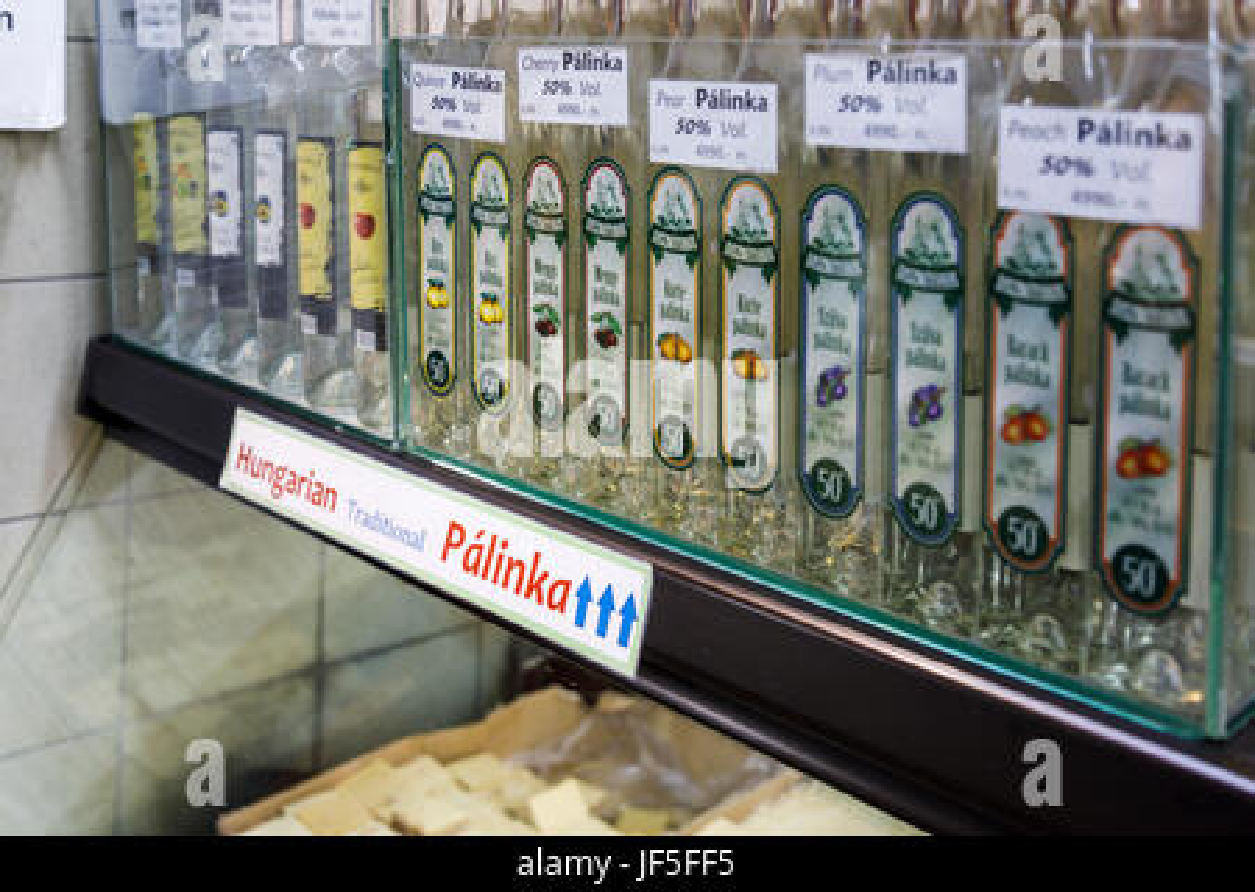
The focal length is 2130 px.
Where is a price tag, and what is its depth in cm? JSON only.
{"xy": [1103, 165], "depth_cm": 87.5}
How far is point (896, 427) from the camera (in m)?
0.99
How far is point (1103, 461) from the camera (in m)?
0.90
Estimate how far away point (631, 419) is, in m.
1.15
